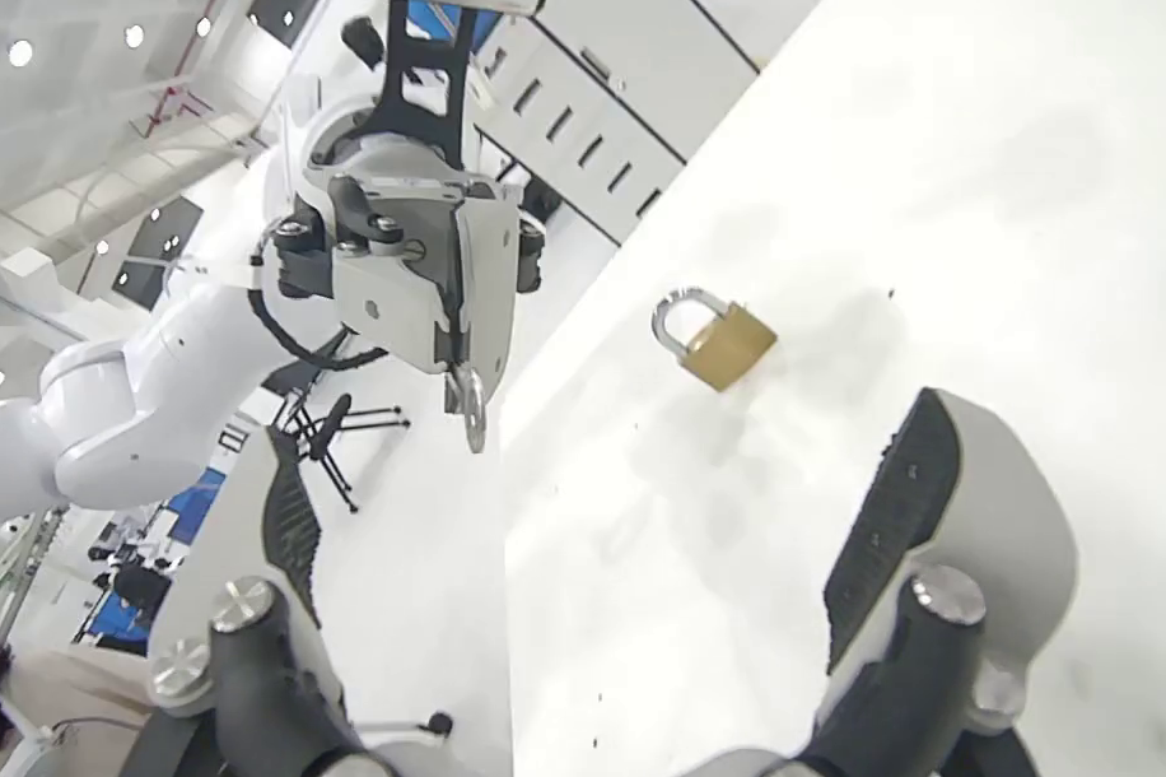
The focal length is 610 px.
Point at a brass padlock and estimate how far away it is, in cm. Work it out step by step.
Location: (735, 340)
Edges: (679, 361), (737, 303)
Size in pixels = sqrt((737 - 679)^2 + (361 - 303)^2) = 82 px
Actual size: about 4.1 cm
Distance from the camera = focal length * actual size / size in pixels = 610 * 4.1 / 82 = 30.5 cm
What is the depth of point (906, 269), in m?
0.261
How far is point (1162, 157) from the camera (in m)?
0.189
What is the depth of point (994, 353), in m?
0.207
